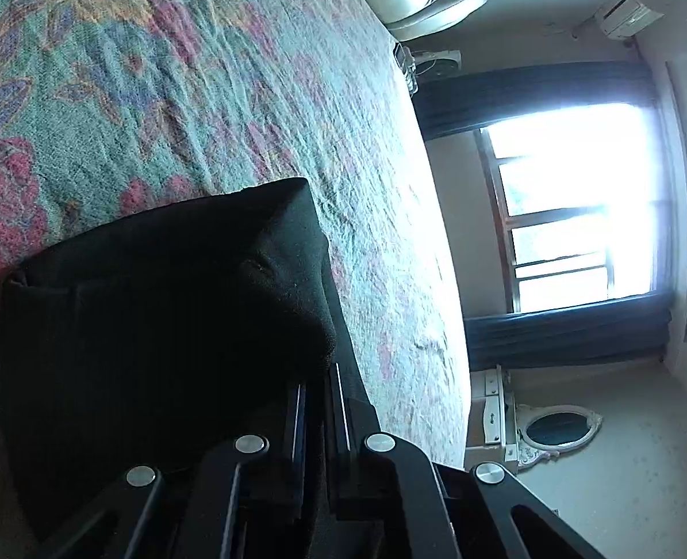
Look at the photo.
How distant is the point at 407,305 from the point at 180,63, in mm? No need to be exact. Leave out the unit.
529
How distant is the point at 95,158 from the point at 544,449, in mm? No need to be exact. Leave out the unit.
3326
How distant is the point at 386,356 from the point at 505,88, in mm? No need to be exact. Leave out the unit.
2899
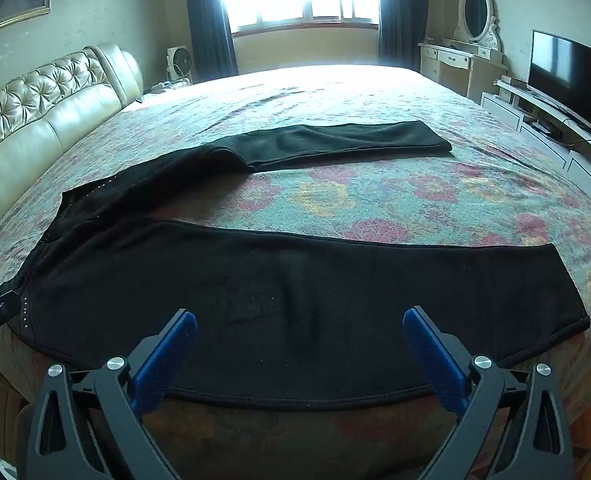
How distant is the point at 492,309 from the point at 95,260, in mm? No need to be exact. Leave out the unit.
454
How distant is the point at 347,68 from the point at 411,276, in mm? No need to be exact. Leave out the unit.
1362
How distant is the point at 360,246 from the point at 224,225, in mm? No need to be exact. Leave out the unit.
153
